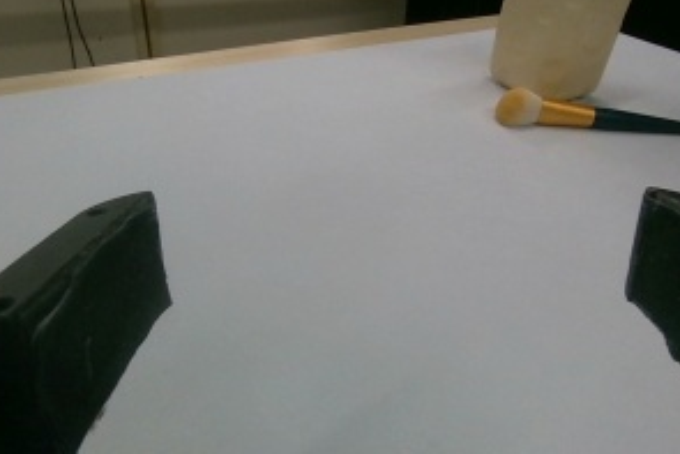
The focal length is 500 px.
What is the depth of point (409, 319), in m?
0.225
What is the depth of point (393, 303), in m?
0.232
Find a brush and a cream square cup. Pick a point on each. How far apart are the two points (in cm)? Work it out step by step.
Brush: at (524, 109), depth ≈ 38.9 cm
Cream square cup: at (563, 5), depth ≈ 38.9 cm
Offset across the image ≈ 8.7 cm
Depth offset = 38.9 - 38.9 = 0.0 cm
Straight-line distance = sqrt(offset across the image^2 + depth offset^2) = sqrt(8.7^2 + 0.0^2) = 8.7 cm
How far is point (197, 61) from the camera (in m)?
0.502
